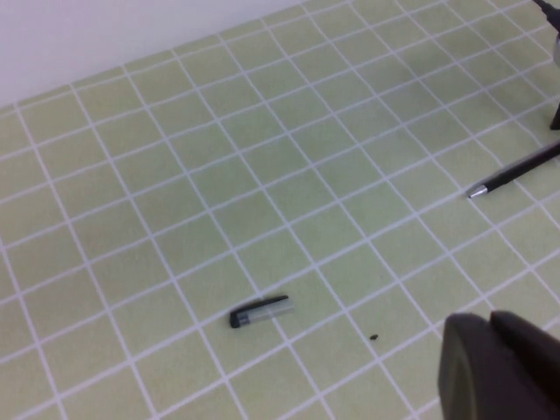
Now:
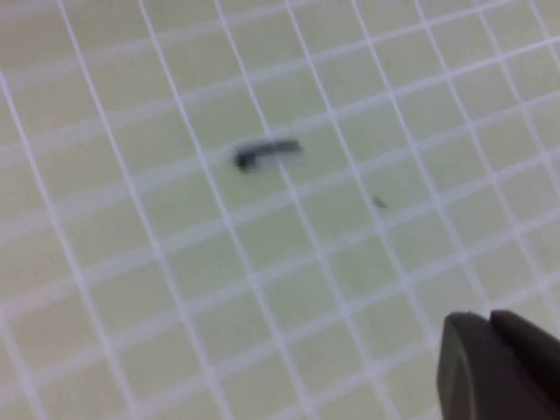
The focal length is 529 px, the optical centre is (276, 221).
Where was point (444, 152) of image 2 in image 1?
[430, 281]
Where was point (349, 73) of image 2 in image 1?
[325, 228]
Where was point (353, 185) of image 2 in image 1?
[347, 325]
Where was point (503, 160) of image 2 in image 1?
[490, 279]
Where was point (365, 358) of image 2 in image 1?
out of view
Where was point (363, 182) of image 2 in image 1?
[355, 320]
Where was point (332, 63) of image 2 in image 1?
[308, 222]
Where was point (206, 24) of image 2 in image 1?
[194, 211]
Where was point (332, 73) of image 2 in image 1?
[309, 230]
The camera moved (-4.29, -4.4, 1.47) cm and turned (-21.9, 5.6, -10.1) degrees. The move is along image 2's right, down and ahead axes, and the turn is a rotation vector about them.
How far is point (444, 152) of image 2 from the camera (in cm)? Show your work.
In image 1: (430, 281)
Lens distortion: small
With the camera's turn undone = (430, 281) rotated by (21.9, -5.6, 10.1) degrees = (383, 99)
Shift in x = 383 - 444 = -61 px
Pixels from centre = 383 - 276 = 107 px
Depth = (focal length * move right - pixels from centre * move ahead) / shift = (529 * (-4.29) - 107 * 1.47) / (-61) = (-2269.41 - 157.29) / (-61) = -2426.7 / (-61) = 39.8 cm
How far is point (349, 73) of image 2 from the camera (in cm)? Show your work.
In image 1: (325, 228)
Lens distortion: small
With the camera's turn undone = (325, 228) rotated by (21.9, -5.6, 10.1) degrees = (291, 23)
Shift in x = 291 - 349 = -58 px
Pixels from centre = 291 - 276 = 15 px
Depth = (focal length * move right - pixels from centre * move ahead) / shift = (529 * (-4.29) - 15 * 1.47) / (-58) = (-2269.41 - 22.05) / (-58) = -2291.46 / (-58) = 39.5 cm
